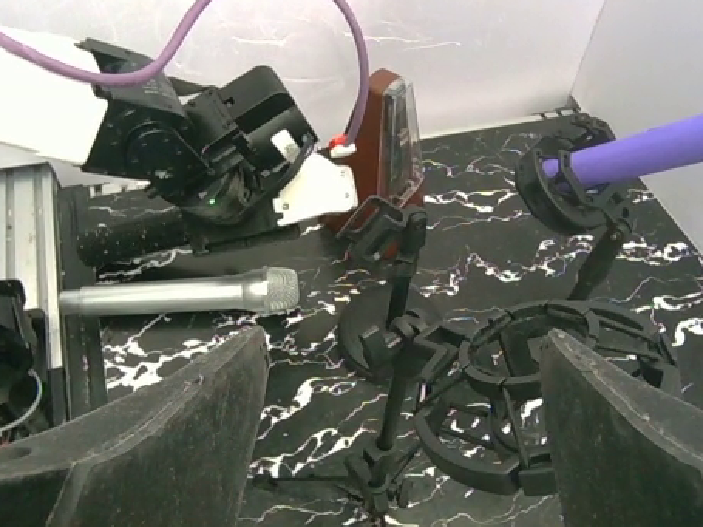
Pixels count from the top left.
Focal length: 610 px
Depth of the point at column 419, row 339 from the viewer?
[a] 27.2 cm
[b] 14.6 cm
a

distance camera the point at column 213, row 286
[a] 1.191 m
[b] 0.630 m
b

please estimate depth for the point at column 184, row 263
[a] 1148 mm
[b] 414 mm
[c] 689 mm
c

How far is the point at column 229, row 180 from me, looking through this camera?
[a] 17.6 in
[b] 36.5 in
a

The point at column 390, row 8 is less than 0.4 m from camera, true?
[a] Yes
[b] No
b

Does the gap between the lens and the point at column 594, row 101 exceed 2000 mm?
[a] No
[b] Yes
a

